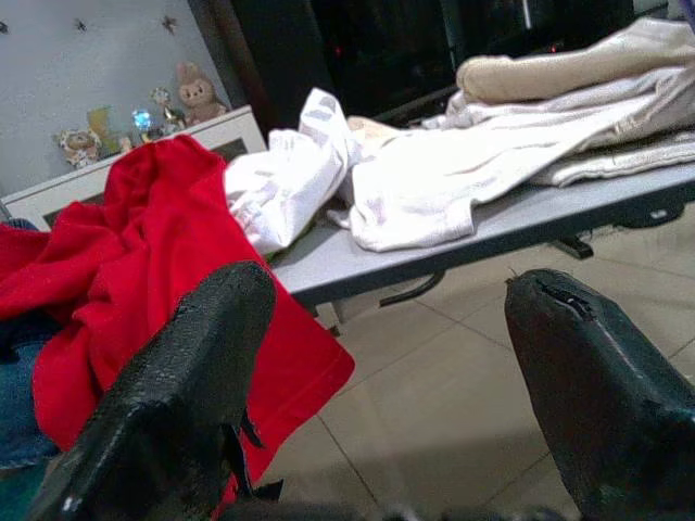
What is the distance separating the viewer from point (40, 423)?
1.092 feet

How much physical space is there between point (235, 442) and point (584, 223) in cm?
29.1

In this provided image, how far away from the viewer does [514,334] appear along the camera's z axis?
0.099m

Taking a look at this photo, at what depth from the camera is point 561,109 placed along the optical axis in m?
0.493

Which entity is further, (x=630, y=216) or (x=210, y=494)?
(x=630, y=216)

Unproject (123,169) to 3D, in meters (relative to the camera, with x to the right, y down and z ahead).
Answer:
(-0.269, -0.108, 0.513)

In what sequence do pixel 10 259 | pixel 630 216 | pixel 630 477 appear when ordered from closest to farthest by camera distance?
pixel 630 477 < pixel 630 216 < pixel 10 259

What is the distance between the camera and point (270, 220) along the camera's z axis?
15.40 inches

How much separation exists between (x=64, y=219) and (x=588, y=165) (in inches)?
18.51

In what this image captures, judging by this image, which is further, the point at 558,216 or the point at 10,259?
the point at 10,259

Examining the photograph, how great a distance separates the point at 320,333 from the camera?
35.3cm

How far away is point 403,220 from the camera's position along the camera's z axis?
36.2cm

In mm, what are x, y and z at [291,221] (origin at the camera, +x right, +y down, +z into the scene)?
(-55, -36, 395)

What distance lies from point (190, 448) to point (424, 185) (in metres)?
0.353

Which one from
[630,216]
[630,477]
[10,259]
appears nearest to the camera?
[630,477]

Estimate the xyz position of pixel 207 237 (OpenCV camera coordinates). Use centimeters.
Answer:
(-12.7, -2.2, 38.5)

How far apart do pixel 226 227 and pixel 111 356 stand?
0.444 ft

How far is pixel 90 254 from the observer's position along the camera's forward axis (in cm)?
40.7

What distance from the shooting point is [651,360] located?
64 mm

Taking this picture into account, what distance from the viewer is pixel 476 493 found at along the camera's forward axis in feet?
3.129

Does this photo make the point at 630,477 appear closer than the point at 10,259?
Yes

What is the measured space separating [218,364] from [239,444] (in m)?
0.020

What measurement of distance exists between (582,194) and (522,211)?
0.042 m
